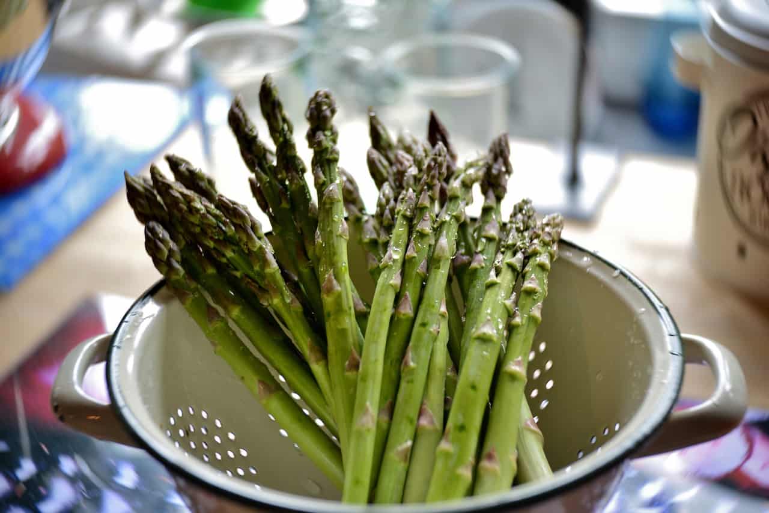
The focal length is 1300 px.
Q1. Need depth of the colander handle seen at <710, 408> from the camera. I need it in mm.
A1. Looks like 495 millimetres.

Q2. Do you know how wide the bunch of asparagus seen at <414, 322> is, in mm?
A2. 151 millimetres

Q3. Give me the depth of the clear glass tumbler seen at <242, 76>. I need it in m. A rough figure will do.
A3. The depth is 0.84 metres.

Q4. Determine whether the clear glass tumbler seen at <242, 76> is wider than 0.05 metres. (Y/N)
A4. Y

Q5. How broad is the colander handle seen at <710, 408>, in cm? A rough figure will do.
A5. Probably around 3 centimetres.

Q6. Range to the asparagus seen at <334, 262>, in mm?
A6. The camera is 539 millimetres from the asparagus seen at <334, 262>.

